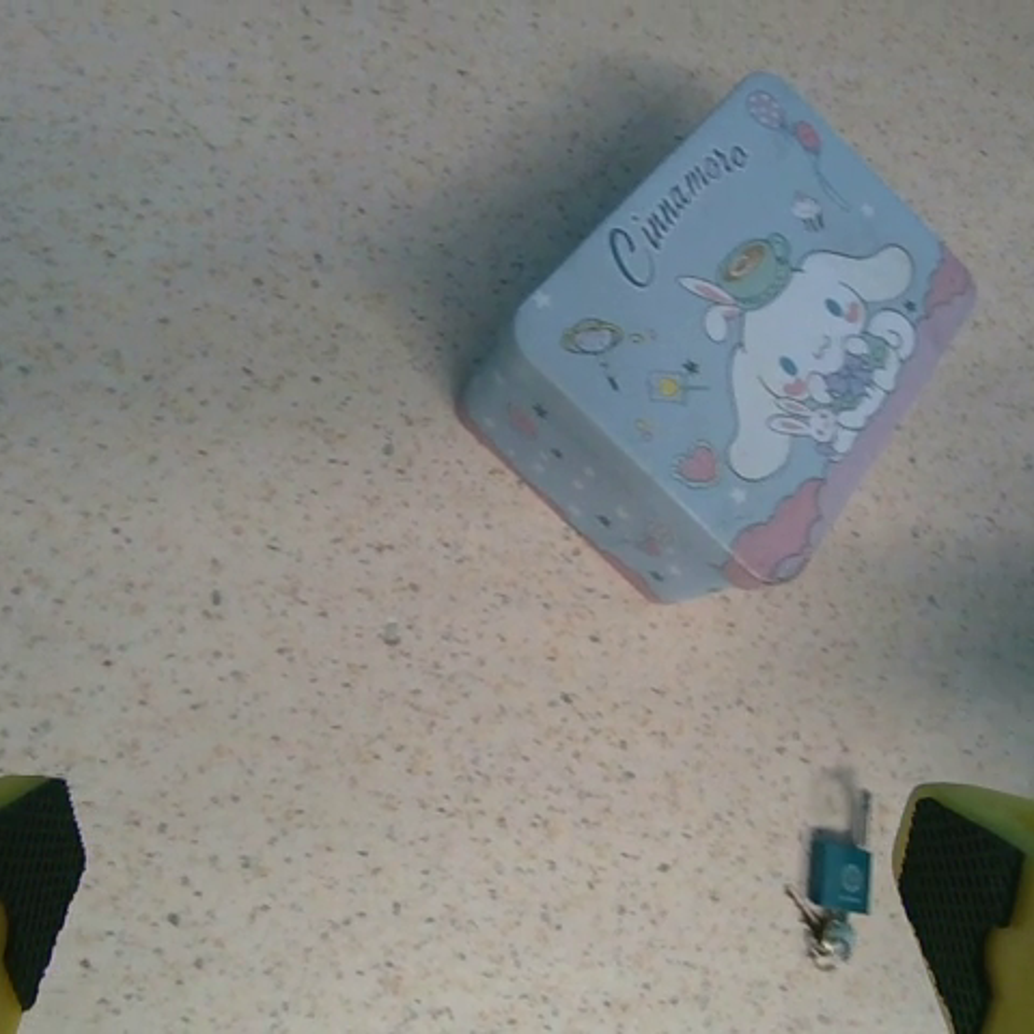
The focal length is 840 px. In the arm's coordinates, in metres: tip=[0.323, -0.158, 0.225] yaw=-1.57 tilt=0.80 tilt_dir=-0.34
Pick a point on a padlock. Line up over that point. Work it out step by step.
Padlock: at (839, 871)
Where the gripper would land: (285, 770)
Gap right in the image ≈ 0.219 m
Gap up in the image ≈ -0.039 m
Image right, in the arm's axes = (cos(yaw), sin(yaw)) = (cos(-1.57), sin(-1.57)) = (0.001, -1.000)
Image up, in the arm's axes = (-sin(yaw), cos(yaw)) = (1.000, 0.001)
Move = gap right × image right + gap up × image up = 0.219 × (0.001, -1.000) + (-0.039) × (1.000, 0.001) = (-0.039, -0.219) m
Goal = tip + move = (0.323, -0.158) + (-0.039, -0.219) = (0.284, -0.377) m
Length of the move = √((-0.039)² + (-0.219)²) = 0.222 m
Lined up already (within 0.02 m)? 0.222 ≥ 0.02, so no
